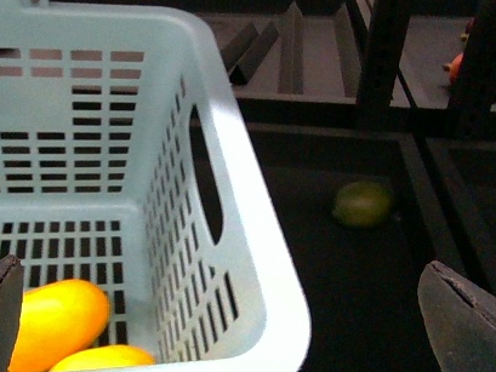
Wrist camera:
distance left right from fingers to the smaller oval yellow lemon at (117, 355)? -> Left 4.9 centimetres
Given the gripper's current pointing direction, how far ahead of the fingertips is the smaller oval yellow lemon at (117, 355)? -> 12.7 centimetres
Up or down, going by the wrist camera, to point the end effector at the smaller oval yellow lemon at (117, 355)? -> Down
